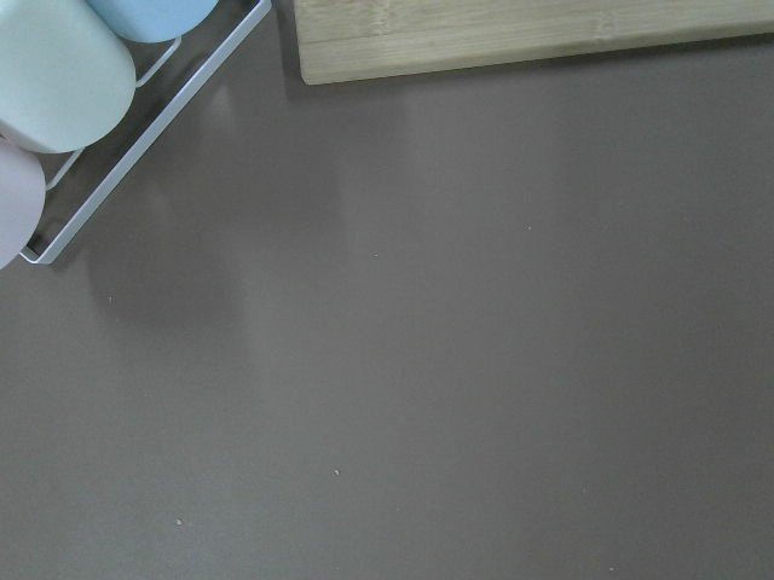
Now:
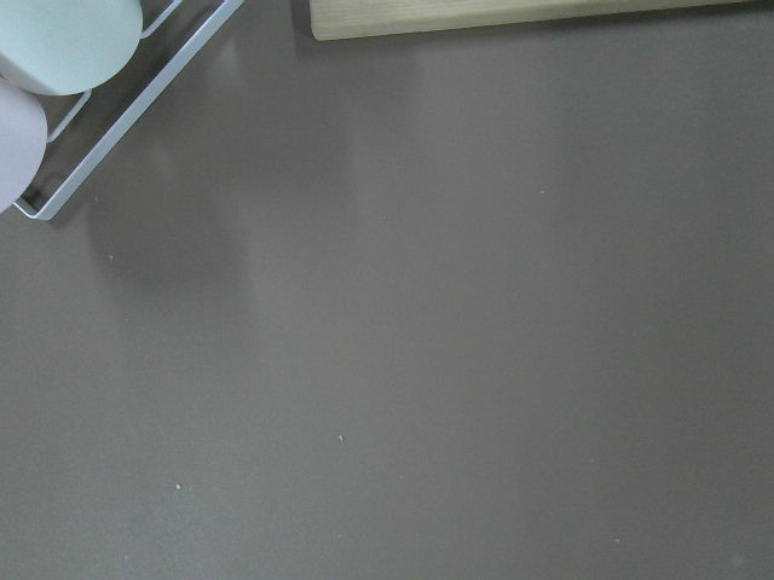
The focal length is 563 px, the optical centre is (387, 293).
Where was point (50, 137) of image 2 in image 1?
[49, 185]
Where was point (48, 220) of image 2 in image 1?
[49, 264]
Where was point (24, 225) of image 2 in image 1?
[27, 270]
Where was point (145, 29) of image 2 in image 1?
[140, 78]
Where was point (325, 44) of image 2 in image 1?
[315, 88]
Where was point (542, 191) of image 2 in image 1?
[529, 227]
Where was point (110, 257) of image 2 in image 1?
[110, 299]
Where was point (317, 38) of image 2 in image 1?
[307, 82]
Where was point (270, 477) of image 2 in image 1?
[268, 512]
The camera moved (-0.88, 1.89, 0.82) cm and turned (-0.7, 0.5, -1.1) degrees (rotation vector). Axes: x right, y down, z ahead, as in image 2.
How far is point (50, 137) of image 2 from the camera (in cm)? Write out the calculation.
Match in image 1: (49, 185)
Lens distortion: small
Without the rotation = (49, 185) rotated by (0.7, -0.5, 1.1) degrees = (44, 171)
Disparity in y = 171 - 137 = 34 px
Pixels from centre = 171 - 293 = -122 px
Depth = (focal length * move down - pixels from centre * move ahead) / disparity = (563 * 1.89 - (-122) * 0.82) / 34 = (1064.07 - (-100.04)) / 34 = 1164.11 / 34 = 34.2 cm
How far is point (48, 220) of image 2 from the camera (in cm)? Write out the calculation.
Match in image 1: (49, 264)
Lens distortion: small
Without the rotation = (49, 264) rotated by (0.7, -0.5, 1.1) degrees = (43, 250)
Disparity in y = 250 - 220 = 30 px
Pixels from centre = 250 - 293 = -43 px
Depth = (focal length * move down - pixels from centre * move ahead) / disparity = (563 * 1.89 - (-43) * 0.82) / 30 = (1064.07 - (-35.26)) / 30 = 1099.33 / 30 = 36.6 cm
